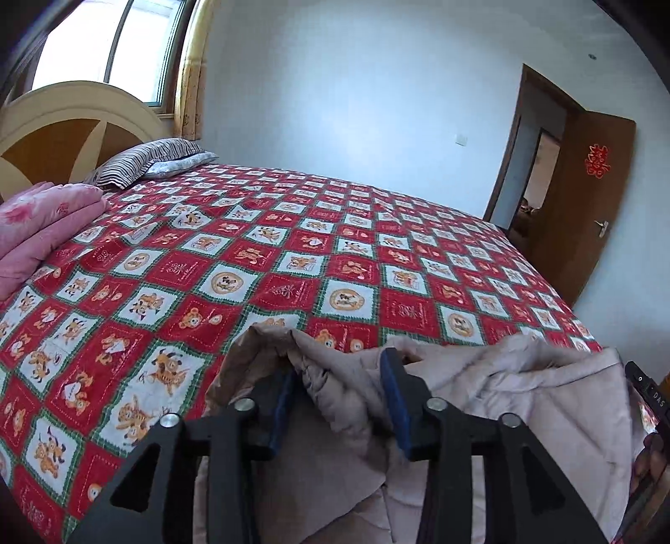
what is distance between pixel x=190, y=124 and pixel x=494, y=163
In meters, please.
In the real scene, pixel x=190, y=124 and pixel x=494, y=163 are separated by 2.425 m, point to point.
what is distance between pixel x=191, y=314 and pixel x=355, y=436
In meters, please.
In the real scene, pixel x=191, y=314 and pixel x=355, y=436 are separated by 0.300 m, point to point.
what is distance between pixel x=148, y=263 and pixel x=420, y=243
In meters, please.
In the real scene, pixel x=148, y=263 and pixel x=420, y=243 are separated by 0.648 m, point to point.
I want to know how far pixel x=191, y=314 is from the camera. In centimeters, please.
The camera sees pixel x=191, y=314 at a depth of 31.5 cm.
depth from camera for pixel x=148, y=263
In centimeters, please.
The depth of pixel x=148, y=263 is 36.8 cm.
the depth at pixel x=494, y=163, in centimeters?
Pixel x=494, y=163 appears at a camera distance of 177.2 cm.
